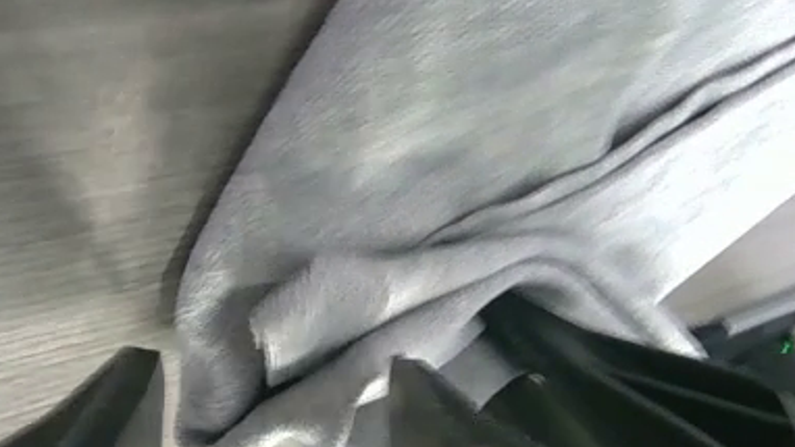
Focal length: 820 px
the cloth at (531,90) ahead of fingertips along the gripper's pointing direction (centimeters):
4
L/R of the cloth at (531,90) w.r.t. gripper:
right
